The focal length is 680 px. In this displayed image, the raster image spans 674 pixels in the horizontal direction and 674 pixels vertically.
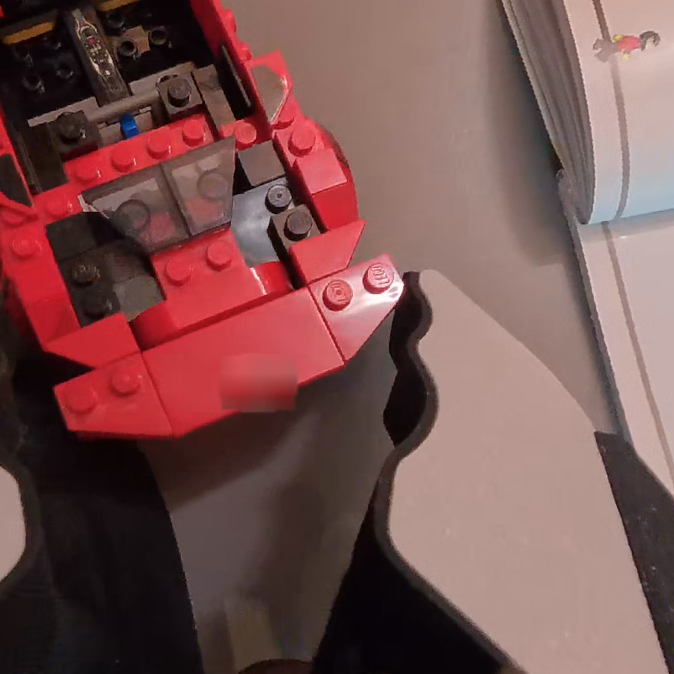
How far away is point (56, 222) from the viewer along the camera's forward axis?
124 millimetres

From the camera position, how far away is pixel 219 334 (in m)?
0.116

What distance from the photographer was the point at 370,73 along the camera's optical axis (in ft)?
0.532

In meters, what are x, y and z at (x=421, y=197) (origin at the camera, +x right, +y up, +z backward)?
(0.017, 0.032, -0.158)

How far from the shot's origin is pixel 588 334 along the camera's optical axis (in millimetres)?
155

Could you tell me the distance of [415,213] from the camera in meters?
0.158

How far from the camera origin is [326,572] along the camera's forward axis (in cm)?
14.6

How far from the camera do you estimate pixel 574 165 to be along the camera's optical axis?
5.91 inches

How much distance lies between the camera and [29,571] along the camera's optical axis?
0.066 metres

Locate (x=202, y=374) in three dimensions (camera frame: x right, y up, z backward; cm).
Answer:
(-2.4, -0.6, -11.4)

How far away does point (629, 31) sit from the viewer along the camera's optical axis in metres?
0.141
